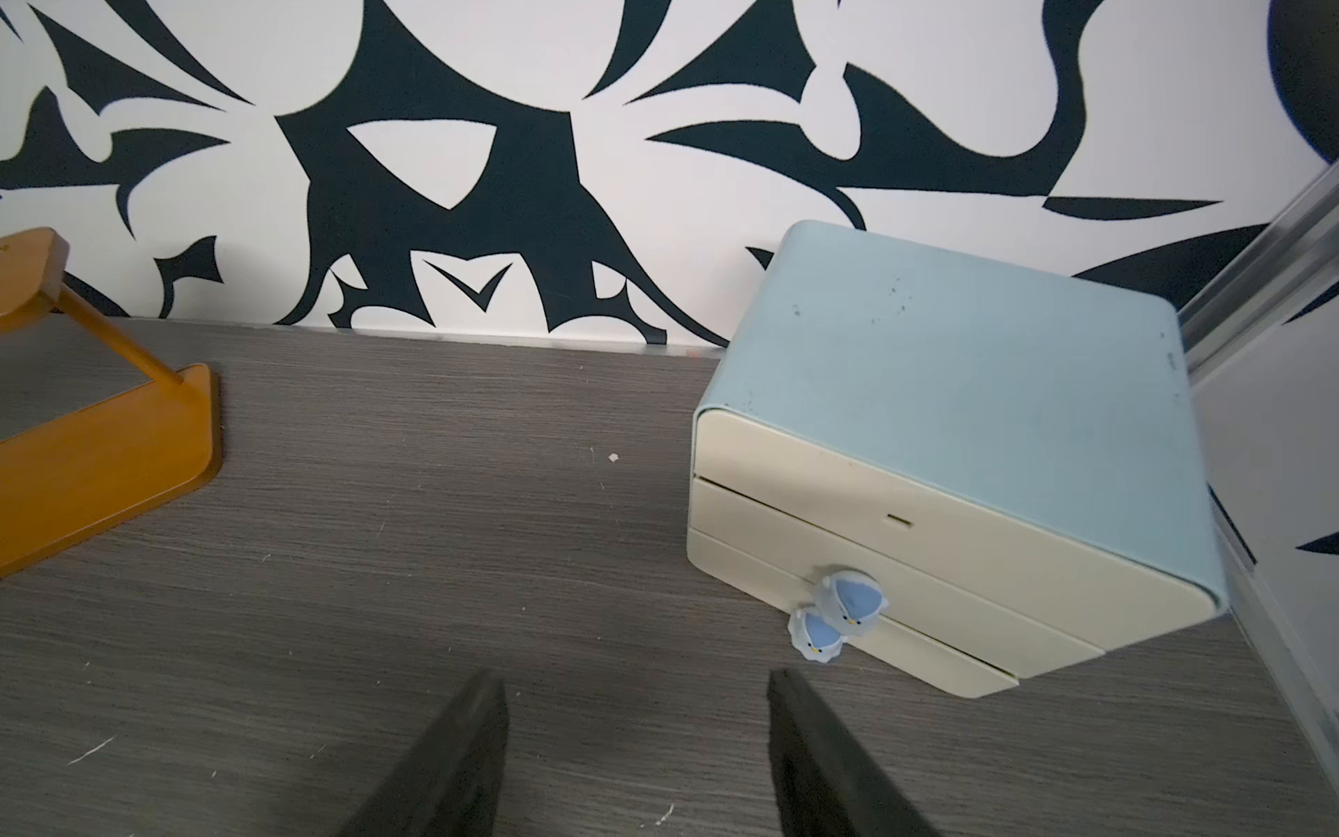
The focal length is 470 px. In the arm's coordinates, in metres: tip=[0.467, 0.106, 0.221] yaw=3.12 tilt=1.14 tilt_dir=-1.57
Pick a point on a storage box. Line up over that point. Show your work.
Storage box: pixel (946, 437)
Where the gripper would land: (663, 776)
Gap right in the image ≈ 0.108 m
Gap up in the image ≈ 0.085 m
Image right, in the arm's axes = (cos(yaw), sin(yaw)) = (cos(3.12), sin(3.12)) = (-1.000, 0.022)
Image up, in the arm's axes = (-sin(yaw), cos(yaw)) = (-0.022, -1.000)
Move = gap right * image right + gap up * image up = 0.108 * (-1.000, 0.022) + 0.085 * (-0.022, -1.000) = (-0.110, -0.083) m
Goal = tip + move = (0.467, 0.106) + (-0.110, -0.083) = (0.357, 0.023) m
Distance to move = sqrt((-0.110)^2 + (-0.083)^2) = 0.138 m
Lined up before moving (within 0.02 m)? 0.138 >= 0.02, so no
